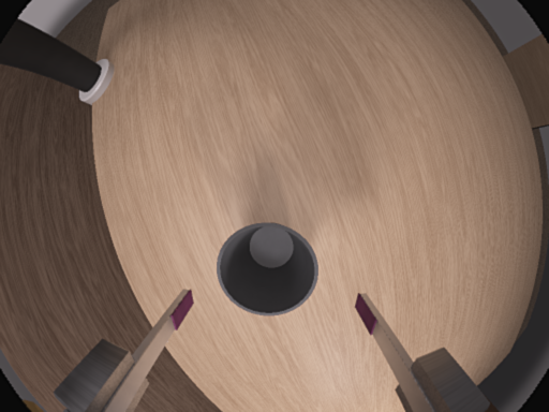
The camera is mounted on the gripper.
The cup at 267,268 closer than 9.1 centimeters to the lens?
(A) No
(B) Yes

(A) No

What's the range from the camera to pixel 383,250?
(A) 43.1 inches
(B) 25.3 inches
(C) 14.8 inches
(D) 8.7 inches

(D) 8.7 inches

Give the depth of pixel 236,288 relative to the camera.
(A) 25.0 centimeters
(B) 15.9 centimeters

(B) 15.9 centimeters

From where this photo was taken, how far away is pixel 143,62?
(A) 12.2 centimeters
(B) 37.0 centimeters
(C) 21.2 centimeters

(C) 21.2 centimeters

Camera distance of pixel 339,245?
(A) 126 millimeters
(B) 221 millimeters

(B) 221 millimeters

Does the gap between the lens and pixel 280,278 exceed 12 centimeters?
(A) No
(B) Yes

(B) Yes

